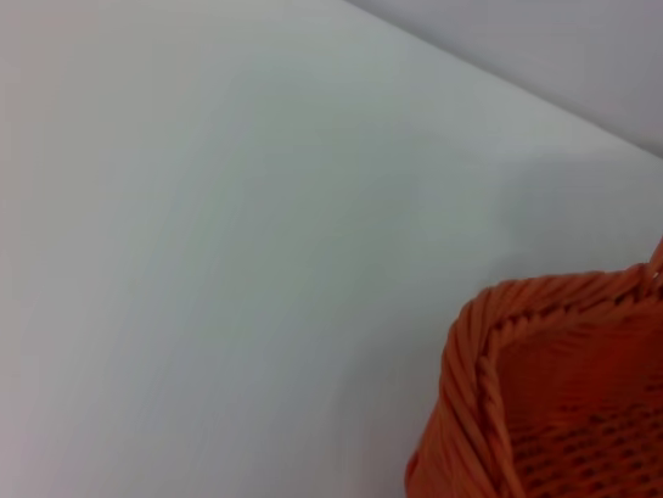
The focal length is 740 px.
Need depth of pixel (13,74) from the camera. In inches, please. About 11.2in
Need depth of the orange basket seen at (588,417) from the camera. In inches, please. About 11.9in
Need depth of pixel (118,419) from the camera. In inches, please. About 9.5in
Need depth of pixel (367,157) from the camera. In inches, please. About 13.1in
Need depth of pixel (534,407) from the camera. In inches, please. About 11.4in
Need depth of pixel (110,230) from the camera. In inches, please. About 10.6in
